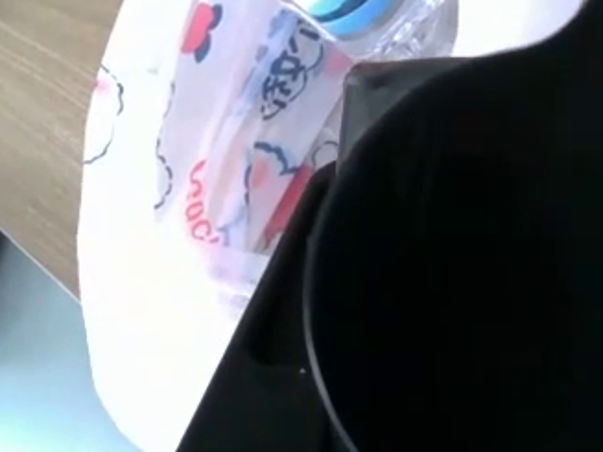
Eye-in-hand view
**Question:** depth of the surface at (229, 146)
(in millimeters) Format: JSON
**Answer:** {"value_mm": 322}

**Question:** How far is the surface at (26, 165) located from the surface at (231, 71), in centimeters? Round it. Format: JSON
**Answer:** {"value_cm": 23}

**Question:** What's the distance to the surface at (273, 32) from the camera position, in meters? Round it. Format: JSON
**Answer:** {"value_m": 0.31}

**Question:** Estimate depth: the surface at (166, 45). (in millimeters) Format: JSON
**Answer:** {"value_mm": 314}

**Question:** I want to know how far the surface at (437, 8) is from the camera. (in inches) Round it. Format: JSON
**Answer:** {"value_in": 10}

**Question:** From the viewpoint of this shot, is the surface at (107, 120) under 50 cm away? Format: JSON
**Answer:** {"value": true}

